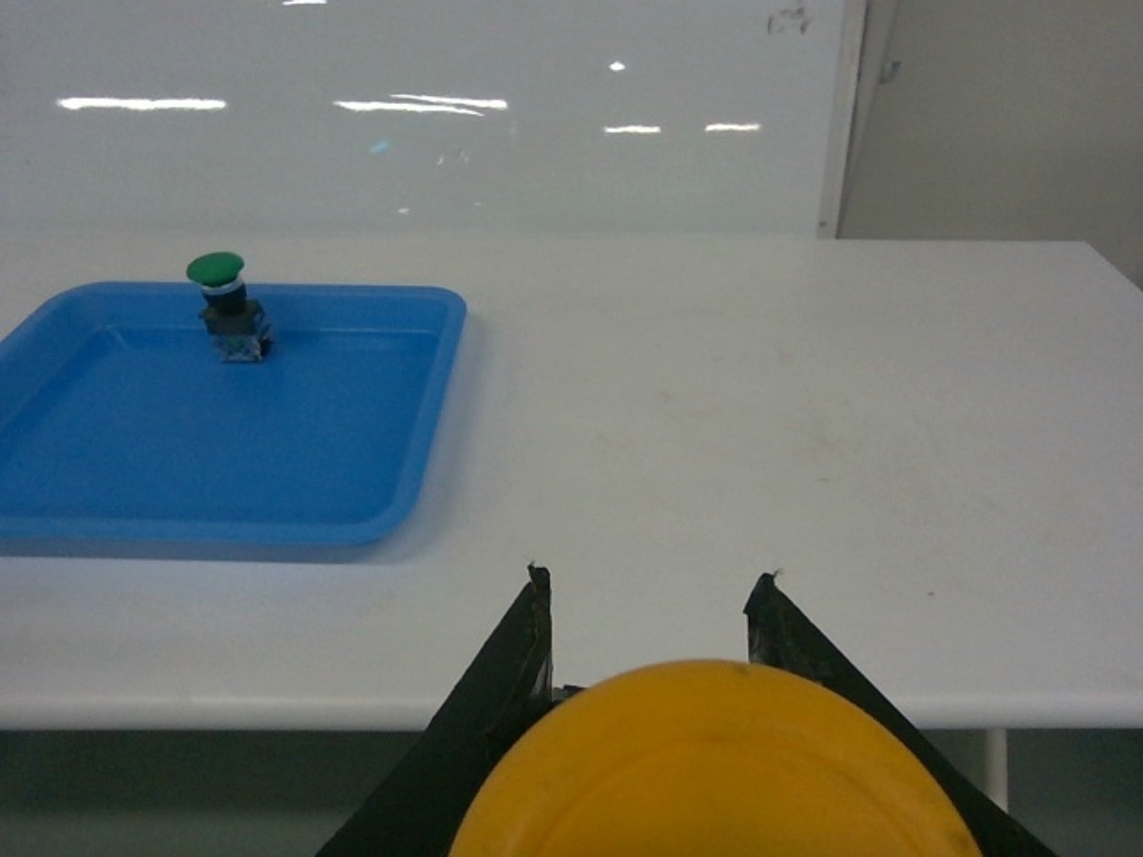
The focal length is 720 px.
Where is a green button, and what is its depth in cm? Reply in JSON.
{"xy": [216, 268], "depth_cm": 48.8}
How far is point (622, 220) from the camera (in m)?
0.715
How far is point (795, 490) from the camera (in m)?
0.453
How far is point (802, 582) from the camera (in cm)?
40.0
